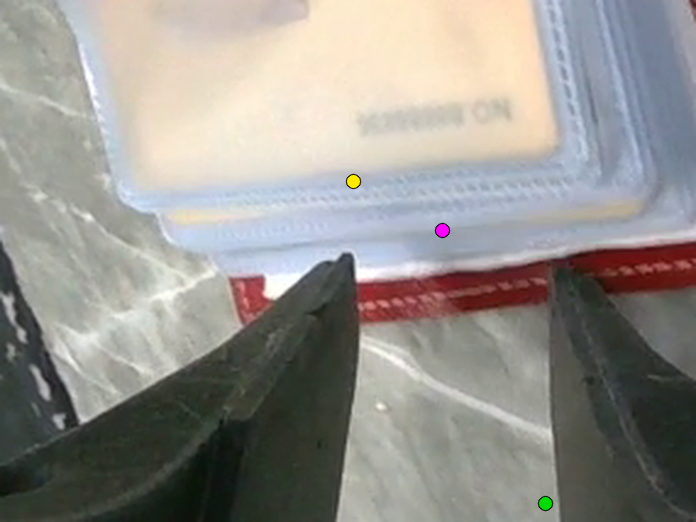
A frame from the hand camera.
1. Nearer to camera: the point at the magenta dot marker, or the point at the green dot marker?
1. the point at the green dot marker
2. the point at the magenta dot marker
2
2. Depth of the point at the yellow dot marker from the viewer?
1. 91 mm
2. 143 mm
2
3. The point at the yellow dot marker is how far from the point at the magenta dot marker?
14 mm.
